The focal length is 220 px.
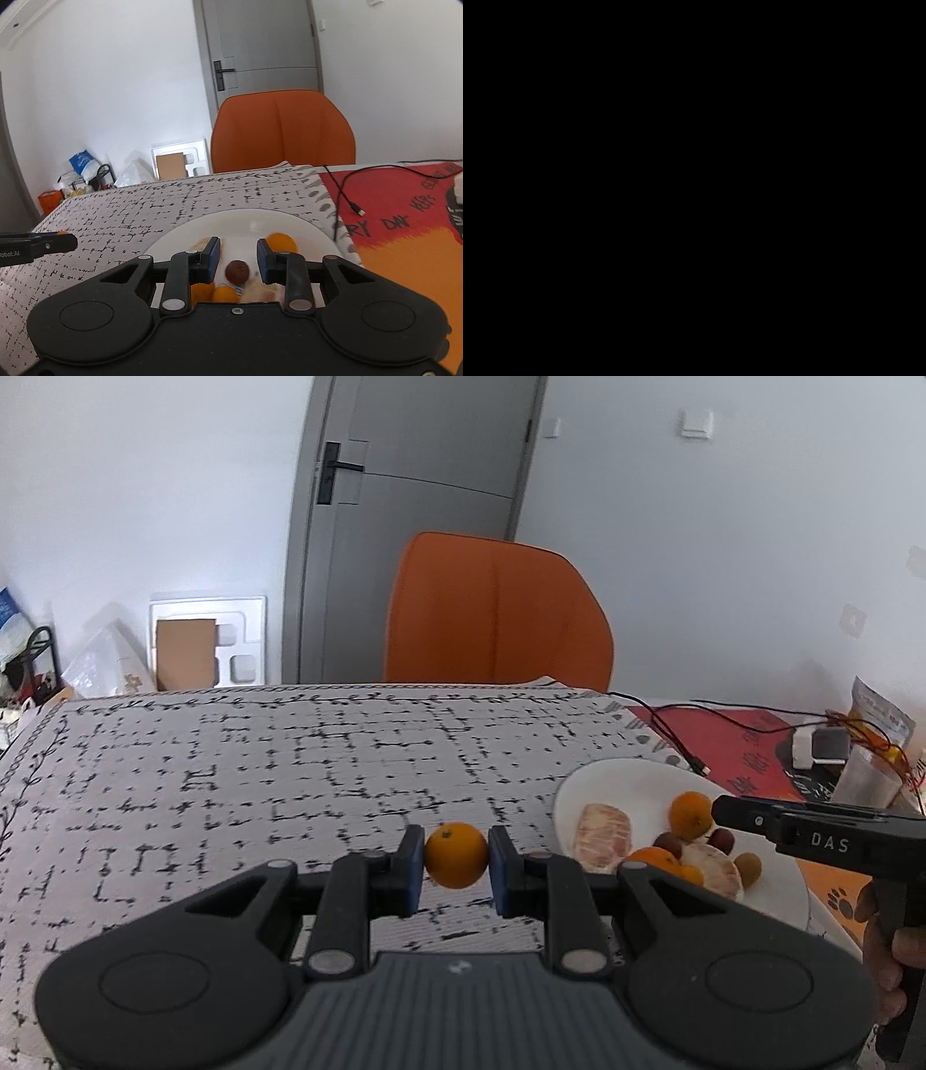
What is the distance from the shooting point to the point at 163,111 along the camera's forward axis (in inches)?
60.73

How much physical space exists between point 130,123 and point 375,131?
1.748 m

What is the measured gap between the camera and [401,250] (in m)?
0.207

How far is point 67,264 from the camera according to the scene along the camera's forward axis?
0.807 ft

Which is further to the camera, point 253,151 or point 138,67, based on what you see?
point 138,67

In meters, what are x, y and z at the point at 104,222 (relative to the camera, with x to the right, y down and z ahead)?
(-0.251, 0.059, 0.347)

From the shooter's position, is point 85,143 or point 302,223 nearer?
point 302,223

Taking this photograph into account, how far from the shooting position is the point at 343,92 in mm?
1122

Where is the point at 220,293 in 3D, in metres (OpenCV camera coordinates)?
(-0.015, 0.090, 0.175)

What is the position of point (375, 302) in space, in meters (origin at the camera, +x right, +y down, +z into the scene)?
(0.042, 0.034, 0.050)

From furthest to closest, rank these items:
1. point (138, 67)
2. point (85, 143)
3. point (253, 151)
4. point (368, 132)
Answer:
point (85, 143) > point (138, 67) > point (368, 132) > point (253, 151)

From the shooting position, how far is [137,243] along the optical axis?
28.4 cm

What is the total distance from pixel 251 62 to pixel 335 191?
138.8cm

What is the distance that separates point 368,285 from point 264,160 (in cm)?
64.0

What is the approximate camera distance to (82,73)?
1.332 meters

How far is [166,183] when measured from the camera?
0.470 metres

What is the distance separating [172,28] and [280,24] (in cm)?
80.2

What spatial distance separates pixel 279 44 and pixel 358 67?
681 mm

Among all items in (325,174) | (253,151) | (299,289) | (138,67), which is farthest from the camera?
(138,67)

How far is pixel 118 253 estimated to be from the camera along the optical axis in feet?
0.879

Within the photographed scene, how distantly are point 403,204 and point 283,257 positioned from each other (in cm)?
31.8

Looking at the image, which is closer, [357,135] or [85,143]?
[357,135]

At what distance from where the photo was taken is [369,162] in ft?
3.280
